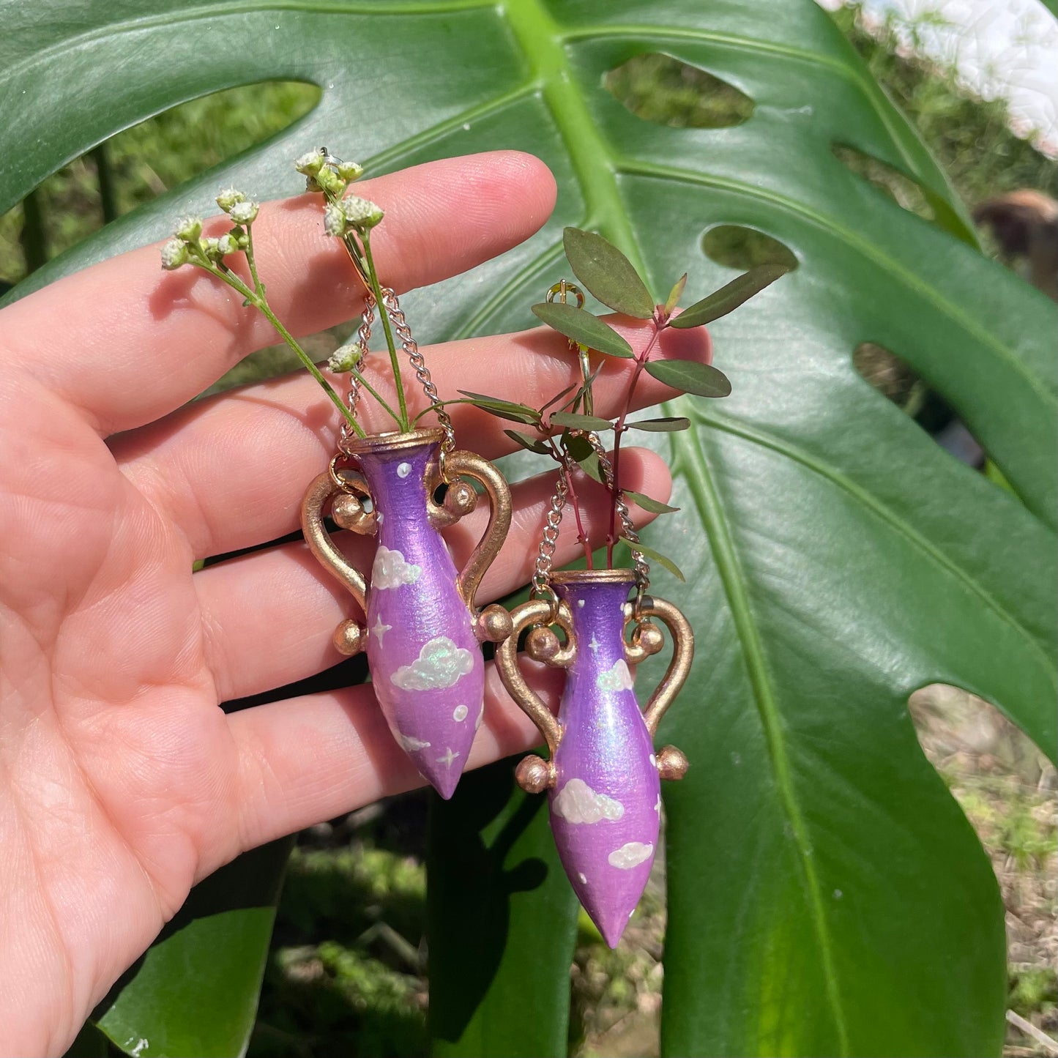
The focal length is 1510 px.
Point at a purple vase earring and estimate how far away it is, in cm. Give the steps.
Position in the image: (416, 572)
Edge pixels: (386, 289), (446, 796)
Size in the image = √((446 − 386)² + (796 − 289)²) = 511 px
True size ≈ 7.0 cm
Distance = focal length × true size ÷ size in the image = 1510 × 7.0 ÷ 511 = 20.7 cm
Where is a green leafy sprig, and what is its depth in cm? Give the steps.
Position in the image: (608, 342)
Edge pixels: (589, 567), (646, 285)
Size in the image = √((646 − 589)² + (567 − 285)²) = 288 px
True size ≈ 3.9 cm
Distance = focal length × true size ÷ size in the image = 1510 × 3.9 ÷ 288 = 20.4 cm
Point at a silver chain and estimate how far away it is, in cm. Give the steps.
Position in the image: (564, 489)
Edge pixels: (570, 282), (637, 610)
Size in the image = √((637 − 570)² + (610 − 282)²) = 335 px
True size ≈ 4.7 cm
Distance = focal length × true size ÷ size in the image = 1510 × 4.7 ÷ 335 = 21.2 cm
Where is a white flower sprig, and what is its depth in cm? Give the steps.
Position in the image: (335, 225)
Edge pixels: (232, 188), (409, 427)
Size in the image = √((409 − 232)² + (427 − 188)²) = 297 px
True size ≈ 3.8 cm
Distance = focal length × true size ÷ size in the image = 1510 × 3.8 ÷ 297 = 19.3 cm
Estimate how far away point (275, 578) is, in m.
0.223
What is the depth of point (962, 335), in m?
0.229
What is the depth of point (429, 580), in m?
0.204
